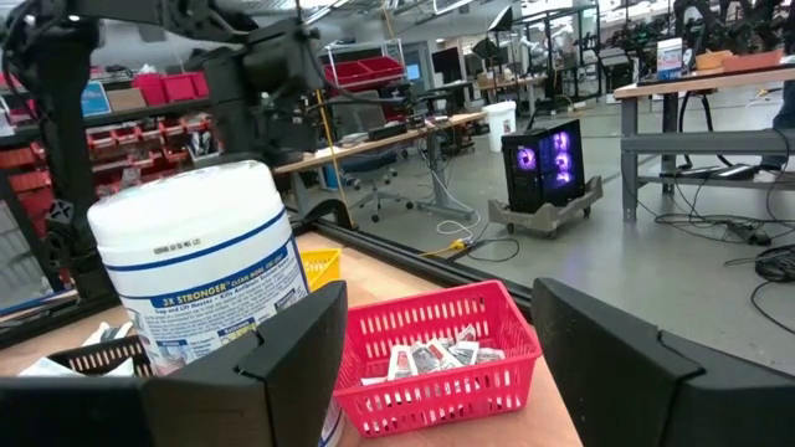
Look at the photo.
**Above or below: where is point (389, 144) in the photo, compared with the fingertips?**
above

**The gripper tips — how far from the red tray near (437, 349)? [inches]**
approximately 9.6 in

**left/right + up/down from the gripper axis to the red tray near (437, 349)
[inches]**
right: 0.9 in, down: 6.3 in

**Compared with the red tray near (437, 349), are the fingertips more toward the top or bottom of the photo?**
top

